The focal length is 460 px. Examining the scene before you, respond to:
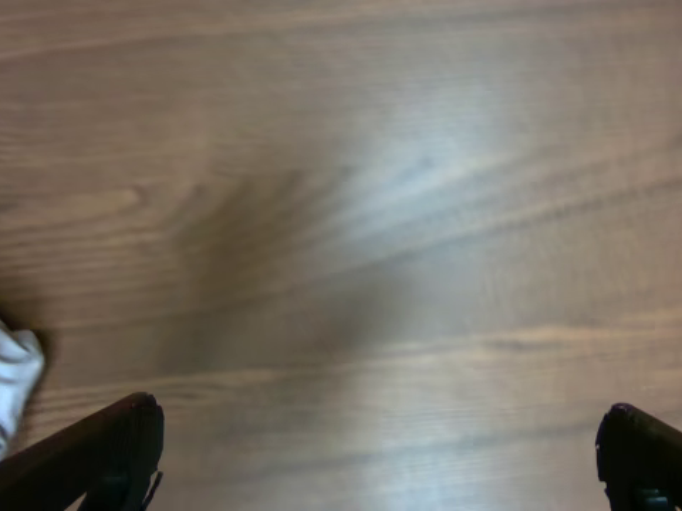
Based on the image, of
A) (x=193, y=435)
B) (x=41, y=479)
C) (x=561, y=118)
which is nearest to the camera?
(x=41, y=479)

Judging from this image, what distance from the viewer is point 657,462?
0.07 m

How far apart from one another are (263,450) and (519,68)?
0.998 feet

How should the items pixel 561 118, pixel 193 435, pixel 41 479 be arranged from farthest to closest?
pixel 193 435
pixel 561 118
pixel 41 479

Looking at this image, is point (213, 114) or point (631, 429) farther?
point (213, 114)

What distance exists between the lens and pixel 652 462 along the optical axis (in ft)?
0.24

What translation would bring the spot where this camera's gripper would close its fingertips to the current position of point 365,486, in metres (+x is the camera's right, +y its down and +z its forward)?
(0.010, 0.126, 0.223)

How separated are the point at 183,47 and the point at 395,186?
0.15 metres

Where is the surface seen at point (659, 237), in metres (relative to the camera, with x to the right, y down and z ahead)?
(0.220, -0.012, 0.298)

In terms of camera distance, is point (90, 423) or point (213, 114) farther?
point (213, 114)

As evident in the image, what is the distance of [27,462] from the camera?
68 mm

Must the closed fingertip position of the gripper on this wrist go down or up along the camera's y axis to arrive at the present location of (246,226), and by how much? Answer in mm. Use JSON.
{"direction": "up", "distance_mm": 53}

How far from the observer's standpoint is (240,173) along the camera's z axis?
29.8 cm

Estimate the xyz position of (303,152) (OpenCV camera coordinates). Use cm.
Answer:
(-2.3, -6.5, 29.6)

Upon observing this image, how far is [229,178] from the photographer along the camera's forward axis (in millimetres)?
299

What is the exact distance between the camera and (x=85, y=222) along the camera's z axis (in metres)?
0.30

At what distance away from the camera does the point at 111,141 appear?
298 millimetres

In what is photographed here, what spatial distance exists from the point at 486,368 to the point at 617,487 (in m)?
0.23

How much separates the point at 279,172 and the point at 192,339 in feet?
0.40

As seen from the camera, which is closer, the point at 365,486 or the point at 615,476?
the point at 615,476

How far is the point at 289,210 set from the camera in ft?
0.98

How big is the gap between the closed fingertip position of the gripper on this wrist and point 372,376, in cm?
22.1

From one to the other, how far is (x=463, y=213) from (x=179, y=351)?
20.6 cm

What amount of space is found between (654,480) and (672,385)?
30.4 centimetres

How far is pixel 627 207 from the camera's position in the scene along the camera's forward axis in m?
0.30

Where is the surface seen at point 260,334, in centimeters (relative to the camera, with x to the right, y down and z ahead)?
(-5.2, 5.2, 30.8)

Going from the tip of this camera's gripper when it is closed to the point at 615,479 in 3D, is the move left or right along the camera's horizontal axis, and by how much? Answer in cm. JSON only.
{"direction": "right", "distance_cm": 4.5}
